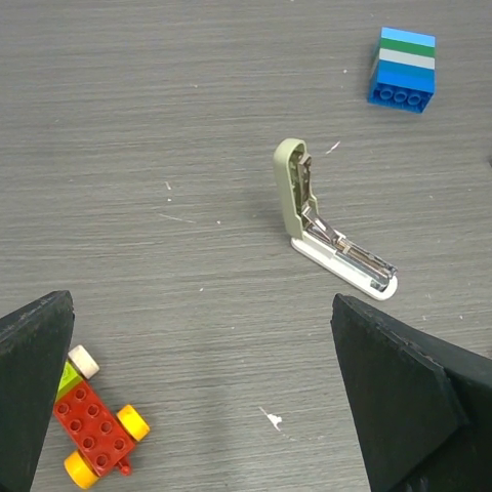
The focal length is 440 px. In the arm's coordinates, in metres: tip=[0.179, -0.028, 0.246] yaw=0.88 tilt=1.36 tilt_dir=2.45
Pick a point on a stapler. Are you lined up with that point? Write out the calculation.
Stapler: at (319, 241)
Where the gripper would land if lowered straight down: (196, 407)
Error right in the picture: about 0.108 m
Error up in the picture: about 0.139 m
Picture right, in the arm's axes = (cos(yaw), sin(yaw)) = (cos(0.88), sin(0.88)) = (0.637, 0.771)
Picture up, in the arm's axes = (-sin(yaw), cos(yaw)) = (-0.771, 0.637)
Move = error right * picture right + error up * picture up = 0.108 * (0.637, 0.771) + 0.139 * (-0.771, 0.637) = (-0.038, 0.172) m
New position = tip + move = (0.179, -0.028) + (-0.038, 0.172) = (0.141, 0.144) m
Distance to move = sqrt((-0.038)^2 + 0.172^2) = 0.176 m
Lined up (within 0.02 m)? 0.176 >= 0.02, so no
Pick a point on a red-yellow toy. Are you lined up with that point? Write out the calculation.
Red-yellow toy: at (105, 433)
Where the gripper would land if lowered straight down: (196, 407)
Error right in the picture: about -0.067 m
Error up in the picture: about -0.022 m
Picture right, in the arm's axes = (cos(yaw), sin(yaw)) = (cos(0.88), sin(0.88)) = (0.637, 0.771)
Picture up, in the arm's axes = (-sin(yaw), cos(yaw)) = (-0.771, 0.637)
Move = error right * picture right + error up * picture up = -0.067 * (0.637, 0.771) + (-0.022) * (-0.771, 0.637) = (-0.026, -0.066) m
New position = tip + move = (0.179, -0.028) + (-0.026, -0.066) = (0.153, -0.094) m
Distance to move = sqrt((-0.026)^2 + (-0.066)^2) = 0.071 m
Lined up (within 0.02 m)? 0.071 >= 0.02, so no
